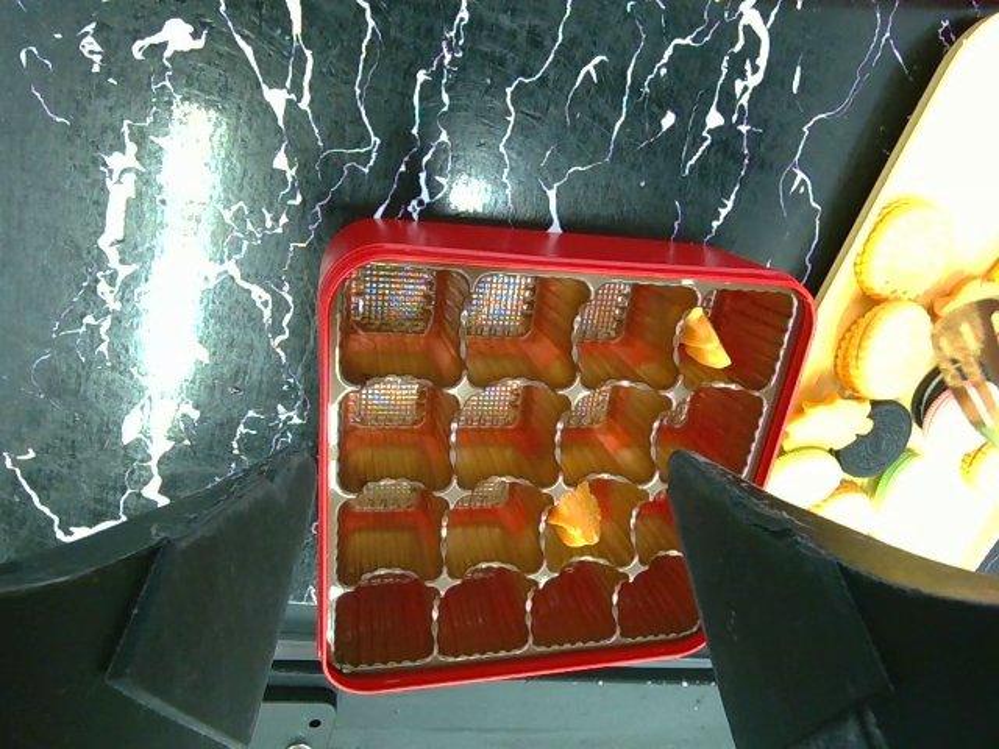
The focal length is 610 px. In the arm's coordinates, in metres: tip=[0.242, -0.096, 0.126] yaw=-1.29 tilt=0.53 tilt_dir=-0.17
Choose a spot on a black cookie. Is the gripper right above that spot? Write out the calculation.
Black cookie: pixel (868, 456)
Where the gripper would land: (429, 327)
Gap right in the picture: about 0.234 m
Gap up in the picture: about -0.085 m
Picture right, in the arm's axes = (cos(yaw), sin(yaw)) = (cos(-1.29), sin(-1.29)) = (0.277, -0.961)
Picture up, in the arm's axes = (-sin(yaw), cos(yaw)) = (0.961, 0.277)
Move = gap right * picture right + gap up * picture up = 0.234 * (0.277, -0.961) + (-0.085) * (0.961, 0.277) = (-0.017, -0.248) m
Target = tip + move = (0.242, -0.096) + (-0.017, -0.248) = (0.225, -0.344) m
Length of the move = sqrt((-0.017)^2 + (-0.248)^2) = 0.249 m
Lined up (within 0.02 m)? 0.249 >= 0.02, so no
